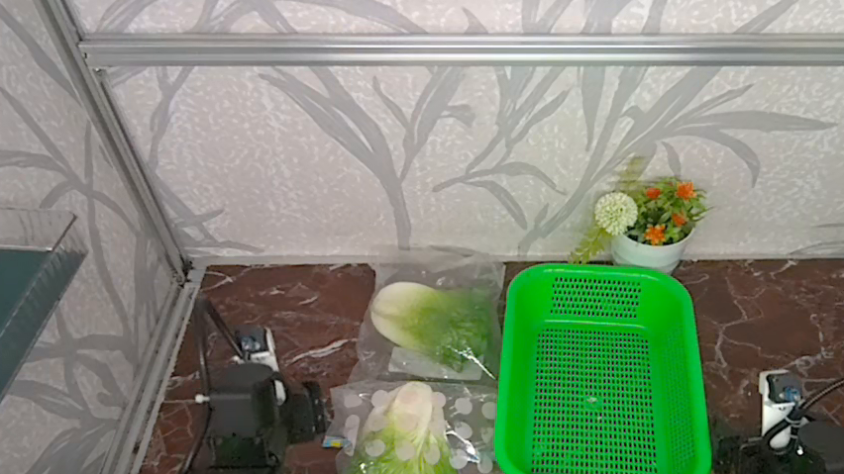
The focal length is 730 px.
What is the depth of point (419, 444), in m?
0.925
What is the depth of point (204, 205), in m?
1.183
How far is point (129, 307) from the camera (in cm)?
113.5
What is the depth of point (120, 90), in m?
1.018
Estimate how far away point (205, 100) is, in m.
1.035
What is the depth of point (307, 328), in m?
1.151
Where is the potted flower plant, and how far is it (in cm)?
(643, 226), 110.5 cm
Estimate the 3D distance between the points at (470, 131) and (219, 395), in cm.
57.3
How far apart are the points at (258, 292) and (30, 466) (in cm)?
41.9
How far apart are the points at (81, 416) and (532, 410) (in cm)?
62.4
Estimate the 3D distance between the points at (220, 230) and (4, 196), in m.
0.388
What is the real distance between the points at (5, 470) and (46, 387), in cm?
12.1
